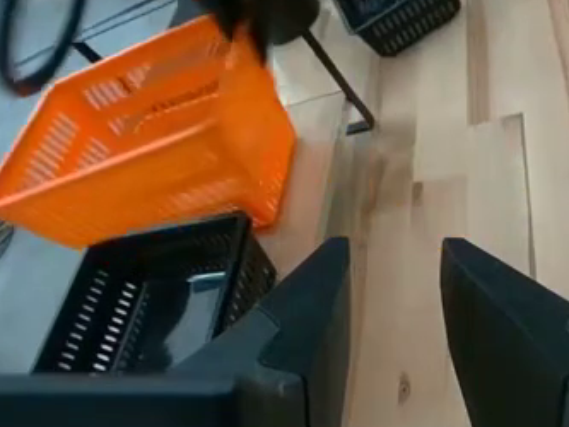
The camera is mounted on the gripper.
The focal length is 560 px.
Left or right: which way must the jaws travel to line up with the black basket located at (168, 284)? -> My answer: left.
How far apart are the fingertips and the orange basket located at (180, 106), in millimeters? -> About 384 millimeters from the orange basket located at (180, 106).
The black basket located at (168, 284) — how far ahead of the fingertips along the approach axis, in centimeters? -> 26.4 centimeters forward.
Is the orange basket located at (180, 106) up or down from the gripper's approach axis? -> In the end effector's frame, pointing straight at the orange basket located at (180, 106) requires the gripper to move down.
